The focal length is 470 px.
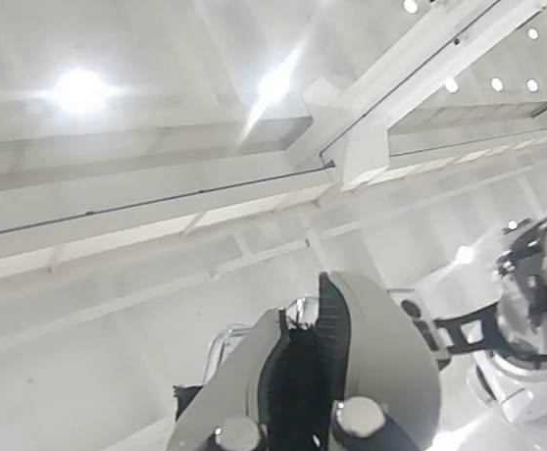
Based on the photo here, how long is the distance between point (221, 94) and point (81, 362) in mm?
2494

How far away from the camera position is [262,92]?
4474mm

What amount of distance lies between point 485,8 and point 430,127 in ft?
5.581

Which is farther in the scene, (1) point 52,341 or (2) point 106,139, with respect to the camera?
(2) point 106,139

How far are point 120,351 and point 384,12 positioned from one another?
4.717 meters

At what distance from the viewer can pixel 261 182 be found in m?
4.030

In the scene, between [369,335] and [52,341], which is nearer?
[369,335]

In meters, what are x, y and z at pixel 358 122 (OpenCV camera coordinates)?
(0.825, -0.946, 4.520)

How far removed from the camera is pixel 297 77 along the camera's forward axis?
473.1 centimetres

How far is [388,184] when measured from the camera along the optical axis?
204.49 inches

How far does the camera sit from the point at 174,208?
11.427 ft

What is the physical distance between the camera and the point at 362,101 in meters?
4.494

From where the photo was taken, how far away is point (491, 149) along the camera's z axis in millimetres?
5871

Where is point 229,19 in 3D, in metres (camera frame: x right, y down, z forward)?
(-0.356, -1.847, 4.556)

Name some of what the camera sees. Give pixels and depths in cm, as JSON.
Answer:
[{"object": "black sleeve", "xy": [296, 440], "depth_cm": 10.4}]

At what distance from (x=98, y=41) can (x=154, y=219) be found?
58.14 inches

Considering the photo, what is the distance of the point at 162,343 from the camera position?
11.069 feet
